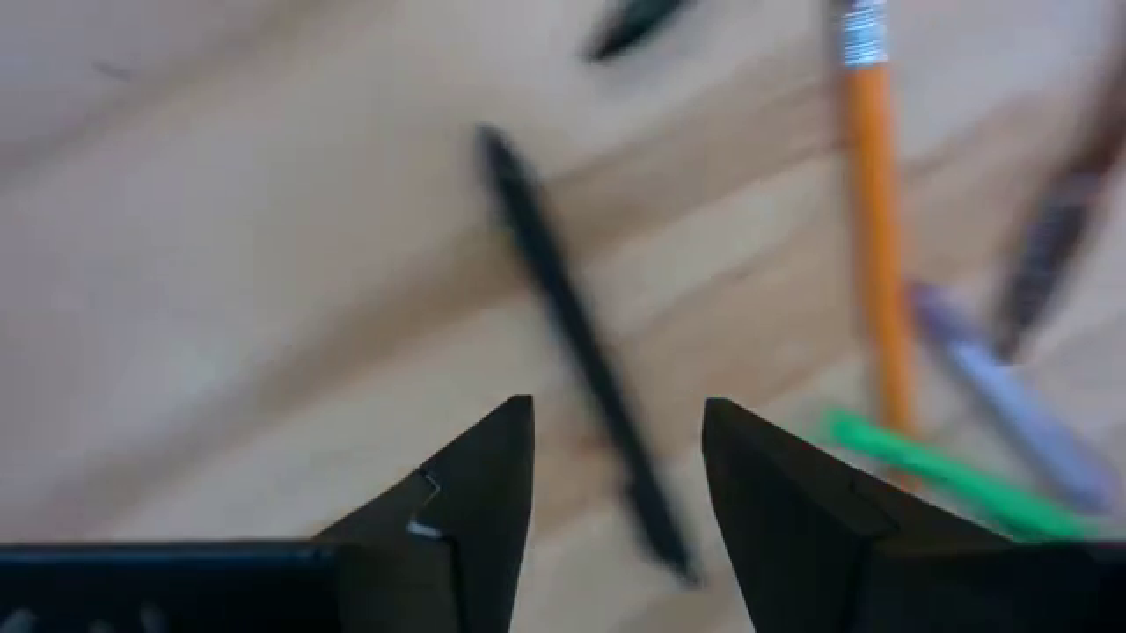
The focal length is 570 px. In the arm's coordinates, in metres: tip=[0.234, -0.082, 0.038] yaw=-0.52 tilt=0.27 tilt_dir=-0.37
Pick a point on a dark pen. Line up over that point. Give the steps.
Dark pen: at (572, 343)
Spot straight below the gripper: (563, 348)
Error right in the image ≈ 0.003 m
Error up in the image ≈ 0.001 m
Image right, in the arm's axes = (cos(yaw), sin(yaw)) = (cos(-0.52), sin(-0.52)) = (0.868, -0.497)
Image up, in the arm's axes = (-sin(yaw), cos(yaw)) = (0.497, 0.868)
Move = error right × image right + error up × image up = 0.003 × (0.868, -0.497) + 0.001 × (0.497, 0.868) = (0.003, -0.001) m
Goal = tip + move = (0.234, -0.082) + (0.003, -0.001) = (0.237, -0.083) m
Length of the move = √(0.003² + (-0.001)²) = 0.003 m
Lined up to begin with (within 0.02 m)? 0.003 < 0.02, so yes
